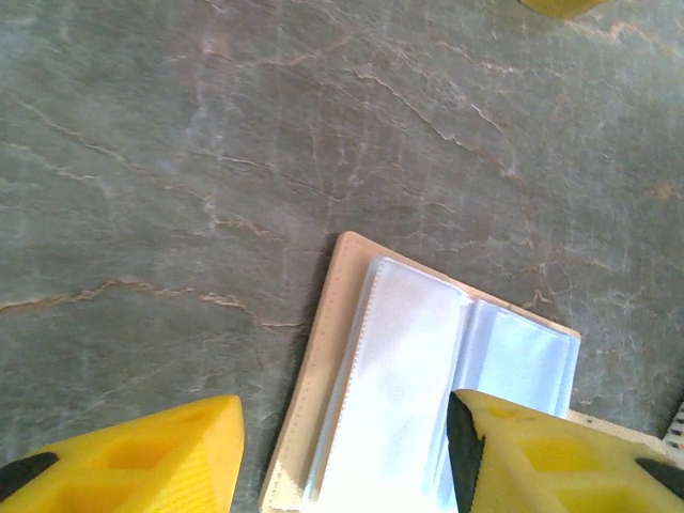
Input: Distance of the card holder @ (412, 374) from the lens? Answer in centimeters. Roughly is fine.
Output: 17
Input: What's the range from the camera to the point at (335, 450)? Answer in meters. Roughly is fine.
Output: 0.16
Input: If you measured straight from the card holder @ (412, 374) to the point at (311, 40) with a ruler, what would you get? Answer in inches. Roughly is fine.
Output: 5
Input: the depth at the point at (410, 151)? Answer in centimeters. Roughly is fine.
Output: 18
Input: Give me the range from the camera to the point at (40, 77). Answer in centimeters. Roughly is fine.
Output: 12
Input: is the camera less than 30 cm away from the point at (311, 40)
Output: yes
